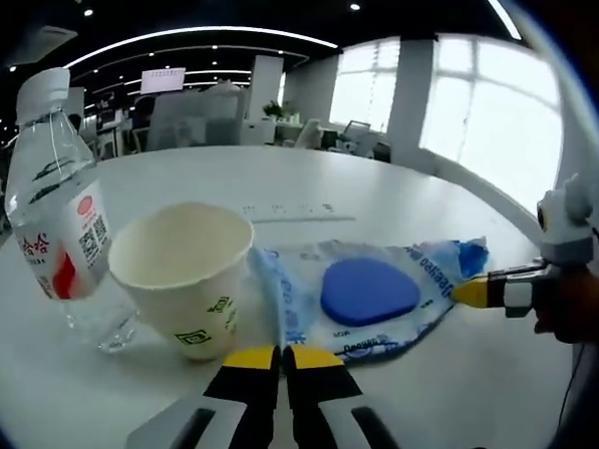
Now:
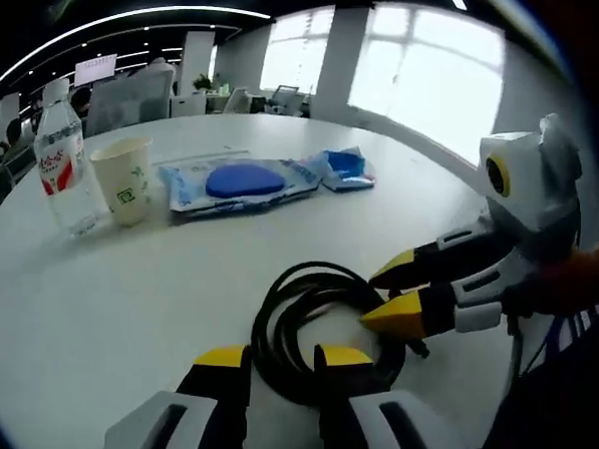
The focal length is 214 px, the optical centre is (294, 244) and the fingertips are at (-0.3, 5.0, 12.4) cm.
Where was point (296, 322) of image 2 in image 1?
out of view
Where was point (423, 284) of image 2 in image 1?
out of view
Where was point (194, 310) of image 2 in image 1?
out of view
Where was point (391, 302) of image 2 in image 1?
out of view
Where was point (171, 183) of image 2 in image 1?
[273, 293]
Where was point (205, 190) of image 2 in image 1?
[320, 306]
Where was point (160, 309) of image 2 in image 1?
out of view
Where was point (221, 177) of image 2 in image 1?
[344, 285]
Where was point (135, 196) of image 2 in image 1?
[212, 336]
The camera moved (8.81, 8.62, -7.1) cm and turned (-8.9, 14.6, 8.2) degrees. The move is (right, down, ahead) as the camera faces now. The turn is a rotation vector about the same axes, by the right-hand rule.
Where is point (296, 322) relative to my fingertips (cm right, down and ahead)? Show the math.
Match in image 1: out of view, so can't triangulate
Depth by eye: about 13.8 cm
Right of the camera: about 0.1 cm
Down from the camera: about 5.2 cm
From the fingertips = (right, down, depth) - fingertips = (0.1, 5.2, 13.8) - (-0.3, 5.0, 12.4) = (0.4, 0.2, 1.4) cm
Between the fingers? maybe
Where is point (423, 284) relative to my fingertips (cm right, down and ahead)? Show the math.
Match in image 1: out of view, so can't triangulate
Depth by eye: about 15.5 cm
Right of the camera: about 11.0 cm
Down from the camera: about 3.3 cm
From the fingertips = (right, down, depth) - fingertips = (11.0, 3.3, 15.5) - (-0.3, 5.0, 12.4) = (11.3, -1.7, 3.1) cm
Between the fingers? no
